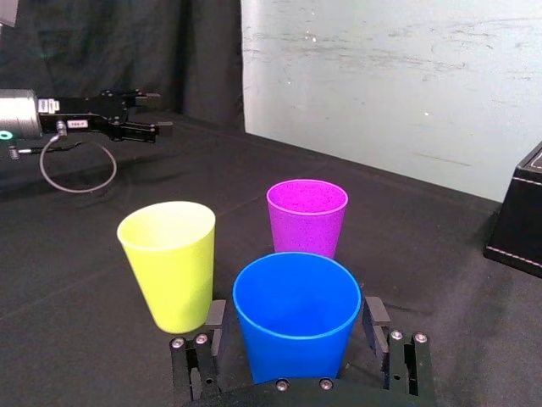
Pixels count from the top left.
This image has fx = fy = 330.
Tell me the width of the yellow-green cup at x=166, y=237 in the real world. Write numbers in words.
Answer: five centimetres
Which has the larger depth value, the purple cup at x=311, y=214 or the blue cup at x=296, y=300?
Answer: the purple cup
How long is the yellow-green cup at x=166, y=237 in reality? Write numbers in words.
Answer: nine centimetres
